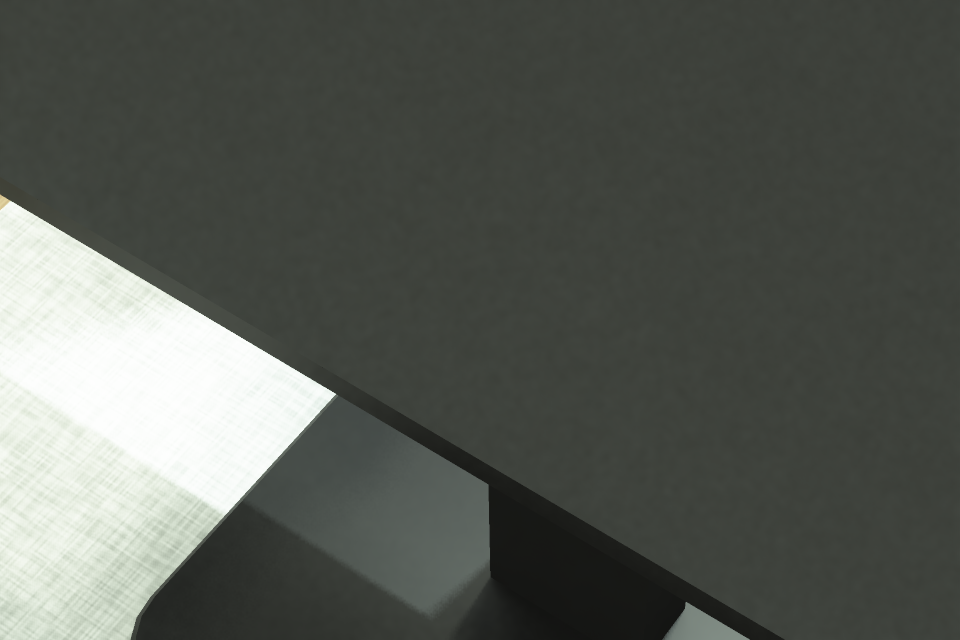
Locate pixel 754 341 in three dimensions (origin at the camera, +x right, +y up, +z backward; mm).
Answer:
(60, -5, -462)

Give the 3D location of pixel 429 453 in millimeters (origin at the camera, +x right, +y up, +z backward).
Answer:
(-16, -43, -679)

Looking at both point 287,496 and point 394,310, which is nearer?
point 394,310

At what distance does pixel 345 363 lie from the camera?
58.9 centimetres

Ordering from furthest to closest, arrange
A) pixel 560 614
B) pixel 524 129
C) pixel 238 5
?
pixel 560 614
pixel 238 5
pixel 524 129

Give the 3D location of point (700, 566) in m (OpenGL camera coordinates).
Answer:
(0.057, -0.064, -0.545)

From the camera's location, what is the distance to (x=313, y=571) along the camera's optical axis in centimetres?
65.4

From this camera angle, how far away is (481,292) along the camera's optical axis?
0.518 m

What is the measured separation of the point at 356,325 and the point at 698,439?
0.111m

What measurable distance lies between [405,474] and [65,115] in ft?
0.540

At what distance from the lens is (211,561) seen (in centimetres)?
65.6

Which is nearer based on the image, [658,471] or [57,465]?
[658,471]

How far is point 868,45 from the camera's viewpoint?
1.240 feet

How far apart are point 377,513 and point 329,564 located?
23 mm

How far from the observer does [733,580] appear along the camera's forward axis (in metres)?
0.540

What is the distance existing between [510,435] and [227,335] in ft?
0.622

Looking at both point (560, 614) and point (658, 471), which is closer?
point (658, 471)

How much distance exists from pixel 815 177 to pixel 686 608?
0.259m

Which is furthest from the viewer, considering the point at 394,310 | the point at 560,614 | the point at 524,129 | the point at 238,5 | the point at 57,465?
the point at 57,465

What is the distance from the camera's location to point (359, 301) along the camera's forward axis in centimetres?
55.9

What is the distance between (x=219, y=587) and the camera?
65.1 centimetres

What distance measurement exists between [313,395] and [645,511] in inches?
7.55

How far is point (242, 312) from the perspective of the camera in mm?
606
